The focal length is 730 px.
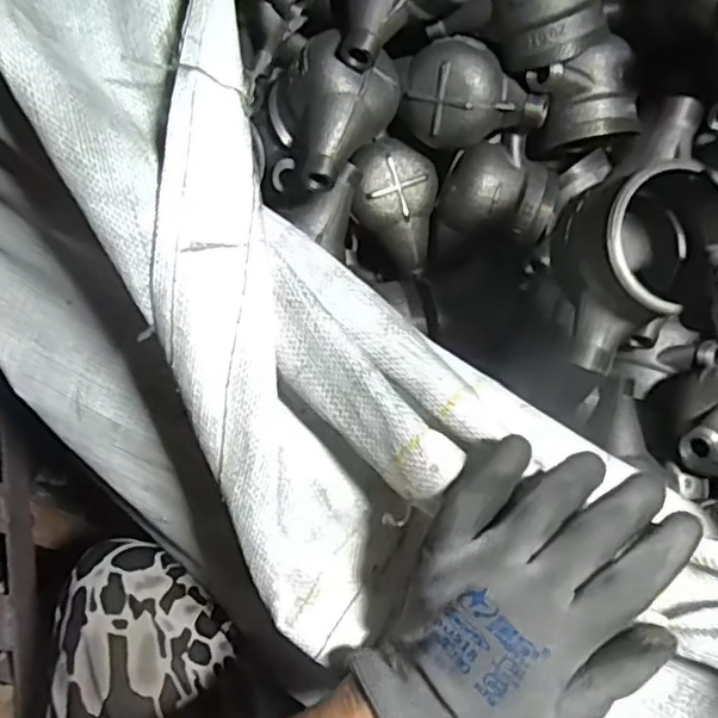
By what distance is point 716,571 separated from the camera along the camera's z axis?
1.034ft

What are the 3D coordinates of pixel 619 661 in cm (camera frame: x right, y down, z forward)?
(10.2, 11.8, 28.6)

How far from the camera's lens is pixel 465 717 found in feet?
0.950

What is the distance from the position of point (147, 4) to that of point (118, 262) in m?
0.126

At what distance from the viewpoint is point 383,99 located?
540 mm

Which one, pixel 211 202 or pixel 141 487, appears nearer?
pixel 211 202

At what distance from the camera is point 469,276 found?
61.6 centimetres

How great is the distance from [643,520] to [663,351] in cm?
34.0

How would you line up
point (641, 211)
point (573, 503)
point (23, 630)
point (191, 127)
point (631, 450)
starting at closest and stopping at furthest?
point (573, 503)
point (191, 127)
point (641, 211)
point (631, 450)
point (23, 630)

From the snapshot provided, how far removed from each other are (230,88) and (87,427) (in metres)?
0.230

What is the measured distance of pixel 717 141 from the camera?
1.771 ft

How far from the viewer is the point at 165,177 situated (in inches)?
12.72

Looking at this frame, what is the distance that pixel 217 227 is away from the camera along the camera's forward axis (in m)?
0.331

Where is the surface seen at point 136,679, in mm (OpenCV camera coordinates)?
(-135, 194, 444)

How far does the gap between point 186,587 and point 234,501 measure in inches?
7.45

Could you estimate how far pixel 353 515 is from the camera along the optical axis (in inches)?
14.67

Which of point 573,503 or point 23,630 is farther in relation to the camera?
point 23,630

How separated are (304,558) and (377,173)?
1.127 ft

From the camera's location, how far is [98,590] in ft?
1.570

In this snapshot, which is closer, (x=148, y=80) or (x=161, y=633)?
(x=148, y=80)

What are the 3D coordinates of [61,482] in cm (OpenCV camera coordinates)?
(-32.4, 13.5, 79.8)

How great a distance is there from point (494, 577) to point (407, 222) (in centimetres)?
38.7

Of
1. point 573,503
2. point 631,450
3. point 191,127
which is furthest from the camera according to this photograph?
point 631,450
